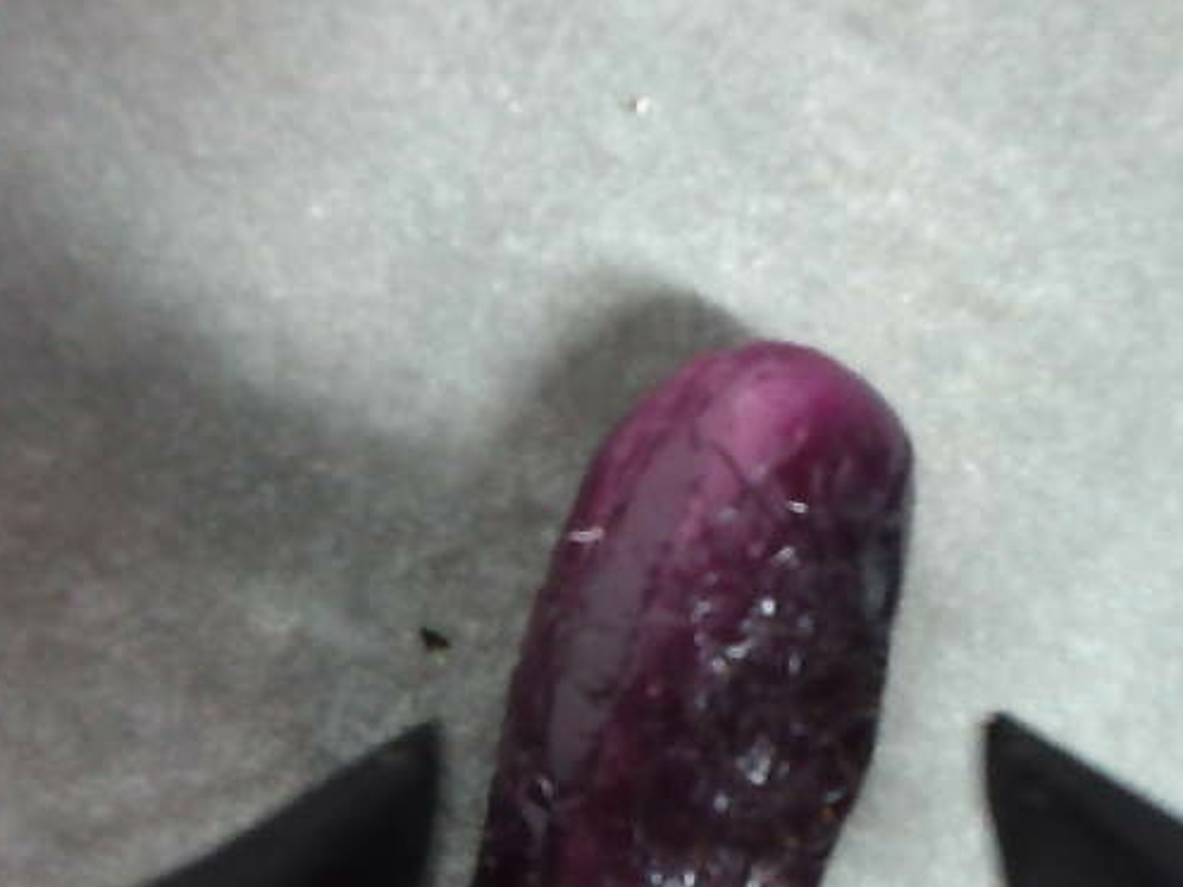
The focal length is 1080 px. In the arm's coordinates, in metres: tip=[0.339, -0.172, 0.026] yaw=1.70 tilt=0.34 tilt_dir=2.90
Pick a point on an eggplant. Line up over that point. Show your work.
Eggplant: pixel (695, 721)
Going straight down, the gripper lands at: (711, 752)
Offset right in the picture ≈ -0.004 m
Offset up in the picture ≈ 0.009 m
Picture right, in the arm's axes = (cos(yaw), sin(yaw)) = (cos(1.70), sin(1.70)) = (-0.129, 0.992)
Picture up, in the arm's axes = (-sin(yaw), cos(yaw)) = (-0.992, -0.129)
Move = offset right * picture right + offset up * picture up = -0.004 * (-0.129, 0.992) + 0.009 * (-0.992, -0.129) = (-0.008, -0.005) m
New position = tip + move = (0.339, -0.172) + (-0.008, -0.005) = (0.331, -0.177) m
Distance to move = sqrt((-0.008)^2 + (-0.005)^2) = 0.009 m
Already lined up (within 0.02 m)? 0.009 < 0.02, so yes
